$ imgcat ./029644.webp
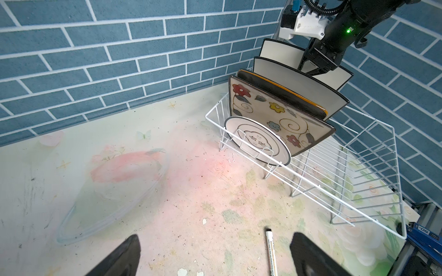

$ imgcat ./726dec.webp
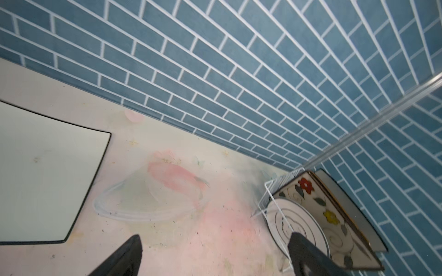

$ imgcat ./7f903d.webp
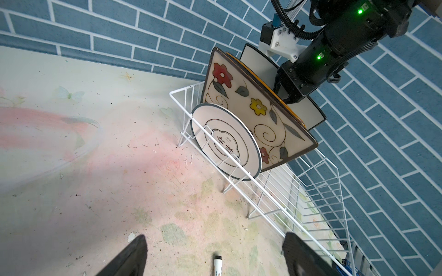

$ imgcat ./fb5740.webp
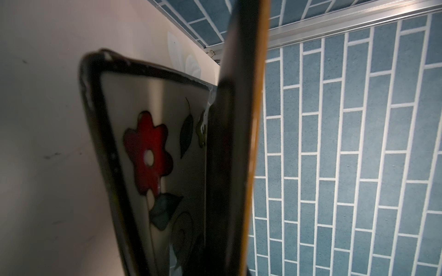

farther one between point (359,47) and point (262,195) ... point (262,195)
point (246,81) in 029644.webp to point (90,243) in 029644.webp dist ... 0.438 metres
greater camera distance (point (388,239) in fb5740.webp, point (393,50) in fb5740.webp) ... point (388,239) in fb5740.webp
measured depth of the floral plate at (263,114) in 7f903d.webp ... 0.267 metres
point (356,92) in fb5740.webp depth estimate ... 0.336 metres
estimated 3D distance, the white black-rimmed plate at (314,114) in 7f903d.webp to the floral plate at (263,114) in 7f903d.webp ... 0.108 metres
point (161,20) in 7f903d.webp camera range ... 0.407 metres
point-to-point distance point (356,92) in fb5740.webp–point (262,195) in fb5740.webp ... 0.317 metres
